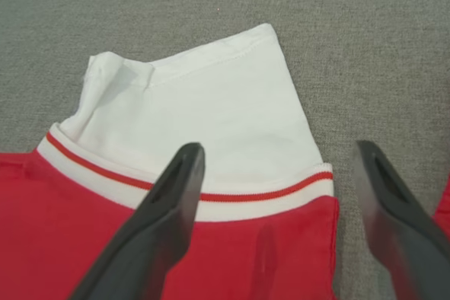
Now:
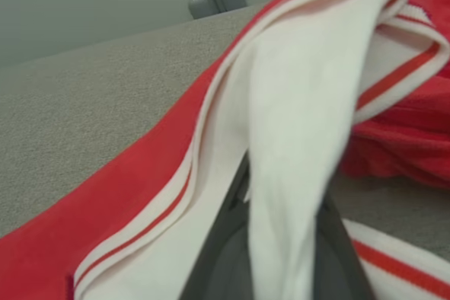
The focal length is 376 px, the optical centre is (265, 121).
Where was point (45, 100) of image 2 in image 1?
[73, 65]
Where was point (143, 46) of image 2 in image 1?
[221, 7]
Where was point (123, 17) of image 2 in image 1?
out of view
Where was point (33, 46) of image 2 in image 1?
out of view
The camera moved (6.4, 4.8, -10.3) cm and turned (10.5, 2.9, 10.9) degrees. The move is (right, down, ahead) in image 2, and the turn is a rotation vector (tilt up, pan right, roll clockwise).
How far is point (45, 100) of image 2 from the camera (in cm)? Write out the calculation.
Same point in image 1: (73, 65)
Lens distortion: small
With the camera's turn undone = (73, 65) rotated by (-10.5, -2.9, -10.9) degrees = (48, 173)
Shift in y = 173 - 100 = 73 px
Pixels from centre = 173 - 121 = 52 px
Depth = (focal length * move down - pixels from centre * move ahead) / shift = (376 * 4.8 - 52 * (-10.3)) / 73 = (1804.8 - (-535.6)) / 73 = 2340.4 / 73 = 32.1 cm
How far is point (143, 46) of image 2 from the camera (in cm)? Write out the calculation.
Same point in image 1: (221, 7)
Lens distortion: small
With the camera's turn undone = (221, 7) rotated by (-10.5, -2.9, -10.9) degrees = (190, 90)
Shift in x = 190 - 143 = 47 px
Pixels from centre = 190 - 265 = -75 px
Depth = (focal length * move right - pixels from centre * move ahead) / shift = (376 * 6.4 - (-75) * (-10.3)) / 47 = (2406.4 - 772.5) / 47 = 1633.9 / 47 = 34.8 cm
